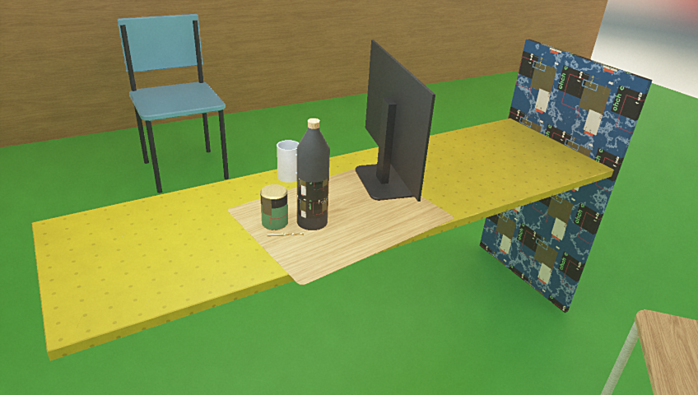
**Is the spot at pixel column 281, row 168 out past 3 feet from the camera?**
Yes.

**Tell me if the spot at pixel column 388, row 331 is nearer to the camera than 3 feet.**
No.

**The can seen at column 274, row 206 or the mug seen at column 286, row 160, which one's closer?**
can

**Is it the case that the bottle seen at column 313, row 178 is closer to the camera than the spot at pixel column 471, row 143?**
Yes.

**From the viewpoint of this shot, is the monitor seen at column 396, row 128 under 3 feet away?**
No.

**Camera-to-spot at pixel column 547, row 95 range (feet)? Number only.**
6.7

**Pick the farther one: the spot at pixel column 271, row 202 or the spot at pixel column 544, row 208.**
spot at pixel column 544, row 208

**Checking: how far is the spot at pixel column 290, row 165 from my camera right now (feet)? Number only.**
5.4

